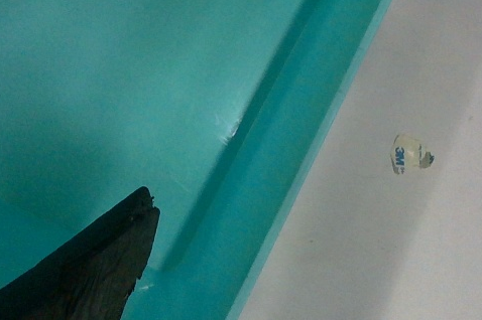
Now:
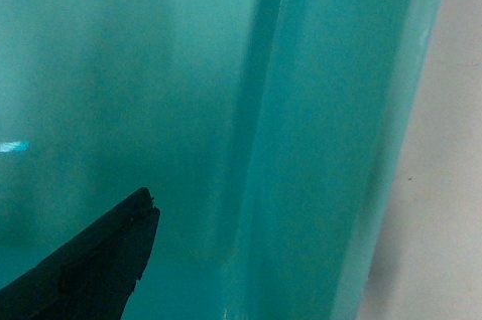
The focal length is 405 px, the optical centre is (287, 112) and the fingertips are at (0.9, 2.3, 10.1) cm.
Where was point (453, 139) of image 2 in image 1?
[344, 221]
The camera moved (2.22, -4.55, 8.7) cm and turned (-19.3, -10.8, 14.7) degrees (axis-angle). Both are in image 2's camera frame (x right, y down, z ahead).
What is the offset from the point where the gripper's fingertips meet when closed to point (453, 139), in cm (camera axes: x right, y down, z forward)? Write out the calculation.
Match in image 1: (344, 221)
Lens distortion: small
With the camera's turn undone = (344, 221) rotated by (19.3, 10.8, -14.7) degrees = (431, 57)
Disparity in y = 57 - 139 = -82 px
Pixels from centre = 57 - 112 = -55 px
Depth = (focal length · move down - pixels from centre · move ahead) / disparity = (405 · (-4.55) - (-55) · 8.7) / (-82) = (-1842.75 - (-478.5)) / (-82) = -1364.25 / (-82) = 16.6 cm
Right of the camera = (x - centre x) · depth / focal length = (453 - 287) · 16.6 / 405 = 6.8 cm
Down from the camera = (y - centre y) · depth / focal length = (139 - 112) · 16.6 / 405 = 1.1 cm
Offset = (right, down, depth) - fingertips = (6.8, 1.1, 16.6) - (0.9, 2.3, 10.1) = (5.9, -1.2, 6.5) cm
Between the fingers? no
